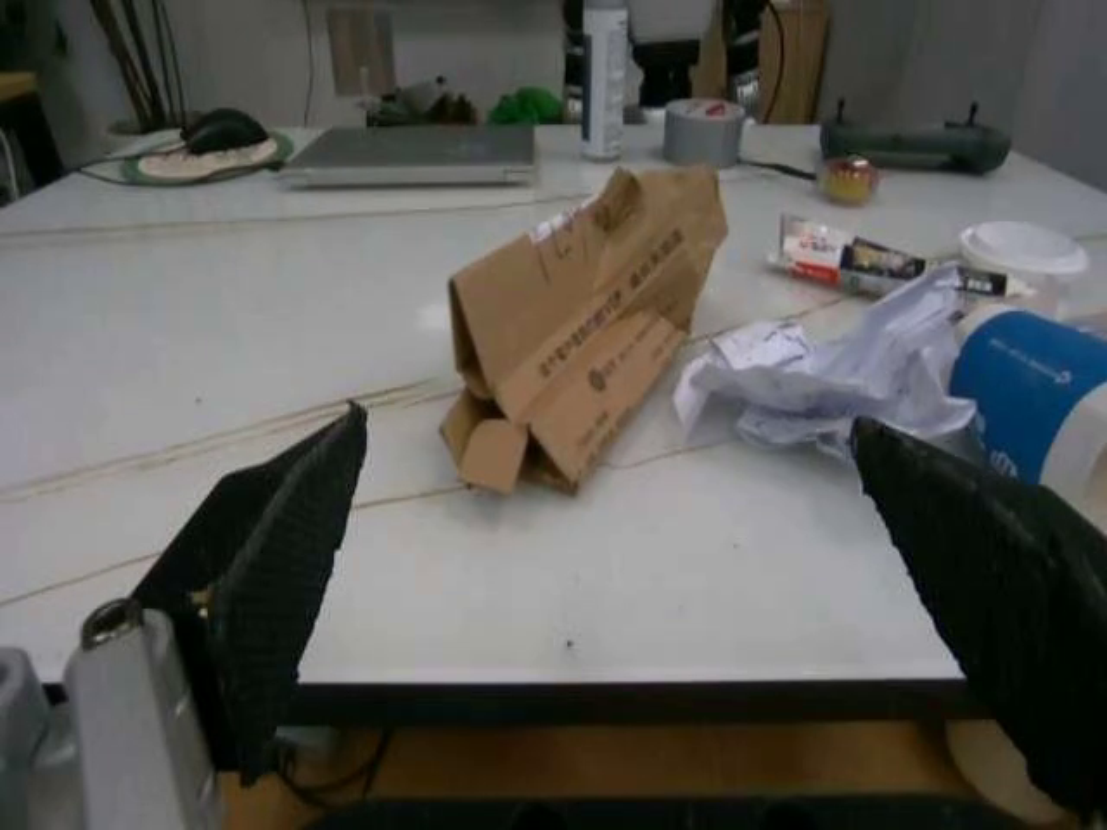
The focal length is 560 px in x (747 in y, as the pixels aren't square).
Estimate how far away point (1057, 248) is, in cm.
49.8
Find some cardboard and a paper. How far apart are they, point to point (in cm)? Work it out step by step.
Cardboard: pixel (571, 319), depth: about 36.6 cm
Paper: pixel (793, 389), depth: about 31.5 cm
Gap across the image: about 12.8 cm
Depth gap = 36.6 - 31.5 = 5.1 cm
Distance = sqrt(gap across the image^2 + depth gap^2) = sqrt(12.8^2 + 5.1^2) = 13.8 cm
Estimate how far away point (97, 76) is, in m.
2.388
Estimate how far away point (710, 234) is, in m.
0.385
